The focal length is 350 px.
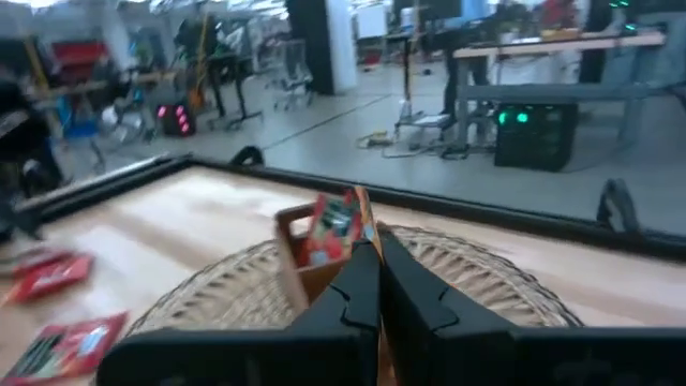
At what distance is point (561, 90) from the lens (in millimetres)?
2391

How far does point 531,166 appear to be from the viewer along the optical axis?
8.309ft

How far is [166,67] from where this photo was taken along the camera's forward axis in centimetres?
443.1

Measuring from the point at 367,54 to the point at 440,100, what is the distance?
1941 mm

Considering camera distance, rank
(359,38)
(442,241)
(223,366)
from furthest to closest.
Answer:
(359,38) > (442,241) > (223,366)

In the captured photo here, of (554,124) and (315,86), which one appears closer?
(554,124)

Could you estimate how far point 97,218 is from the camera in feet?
1.816

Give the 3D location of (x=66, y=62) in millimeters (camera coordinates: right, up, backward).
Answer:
(-2996, 1430, -3725)

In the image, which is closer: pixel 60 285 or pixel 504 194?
pixel 60 285

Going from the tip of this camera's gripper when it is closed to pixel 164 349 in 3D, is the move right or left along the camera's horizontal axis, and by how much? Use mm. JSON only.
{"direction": "left", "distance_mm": 29}

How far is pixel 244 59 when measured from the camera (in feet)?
16.297

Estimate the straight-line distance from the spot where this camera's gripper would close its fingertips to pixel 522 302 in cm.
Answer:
23.6

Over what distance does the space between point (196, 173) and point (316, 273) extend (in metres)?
0.511

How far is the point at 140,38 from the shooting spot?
13.673 feet

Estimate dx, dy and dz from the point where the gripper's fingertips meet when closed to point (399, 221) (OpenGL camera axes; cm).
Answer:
(5.8, -1.4, -32.7)

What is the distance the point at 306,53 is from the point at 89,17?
8.631 ft

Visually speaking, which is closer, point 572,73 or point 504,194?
point 504,194

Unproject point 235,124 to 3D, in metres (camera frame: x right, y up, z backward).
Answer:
(-1.453, 0.935, -4.639)

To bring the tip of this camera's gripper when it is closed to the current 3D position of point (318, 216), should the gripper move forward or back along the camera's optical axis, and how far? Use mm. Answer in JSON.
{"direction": "forward", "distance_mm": 230}

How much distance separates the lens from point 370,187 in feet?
1.652

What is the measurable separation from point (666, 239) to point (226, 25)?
17.418ft

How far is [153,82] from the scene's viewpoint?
4383mm

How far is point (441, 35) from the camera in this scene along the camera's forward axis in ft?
9.739

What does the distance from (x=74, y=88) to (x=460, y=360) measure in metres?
4.974

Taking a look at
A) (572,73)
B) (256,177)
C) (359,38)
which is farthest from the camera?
(359,38)

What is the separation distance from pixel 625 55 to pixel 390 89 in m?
2.688

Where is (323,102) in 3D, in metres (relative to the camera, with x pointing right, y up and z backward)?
(-0.310, 1.362, -5.123)
